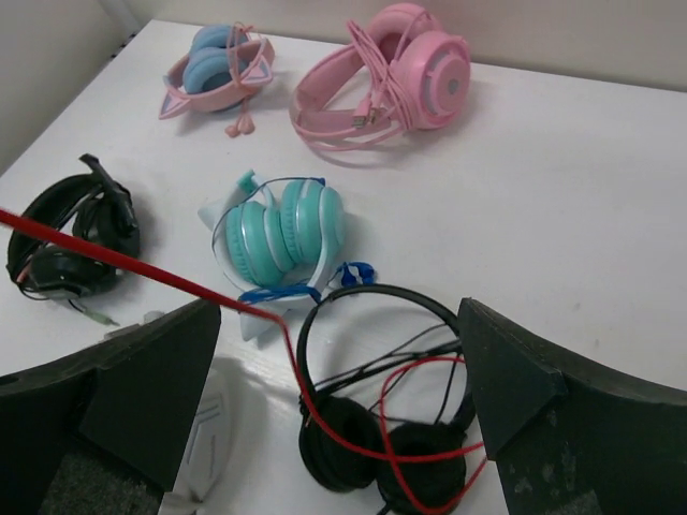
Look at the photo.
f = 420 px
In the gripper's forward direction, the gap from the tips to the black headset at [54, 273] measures 18.5 cm.
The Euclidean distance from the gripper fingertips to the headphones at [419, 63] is 37.4 cm.
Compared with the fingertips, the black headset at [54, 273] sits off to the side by 31.2 cm left.
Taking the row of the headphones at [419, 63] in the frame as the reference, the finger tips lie below it.
